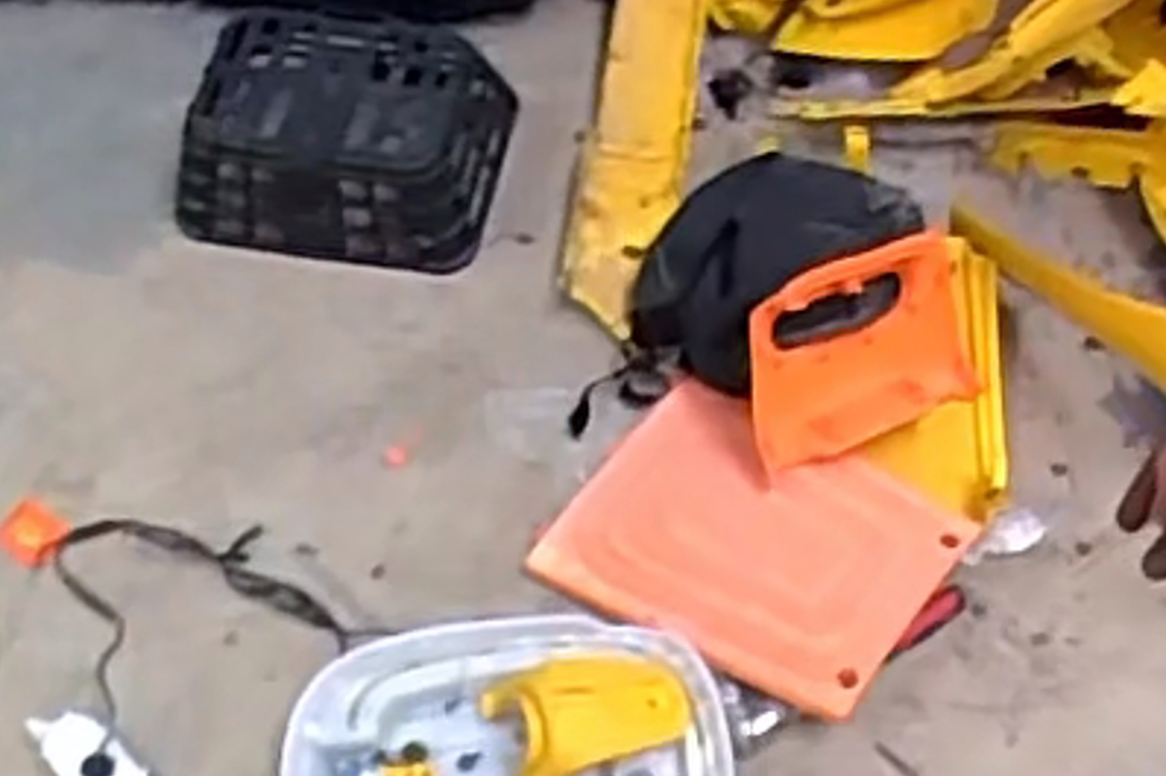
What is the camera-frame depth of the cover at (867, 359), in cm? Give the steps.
Edge pixels: (749, 393), (965, 319)
True size across the line of sight ≈ 20.8 cm
Size in the image = √((965 − 749)² + (393 − 319)²) = 228 px
Focal length ≈ 1670 px
Distance from the camera = focal length × true size / size in the image = 1670 × 20.8 / 228 = 152.4 cm
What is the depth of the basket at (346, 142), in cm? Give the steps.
Edge pixels: (184, 116), (503, 162)
True size across the line of sight ≈ 32.6 cm
Size in the image = √((503 − 184)² + (162 − 116)²) = 322 px
Distance from the camera = focal length × true size / size in the image = 1670 × 32.6 / 322 = 169.1 cm
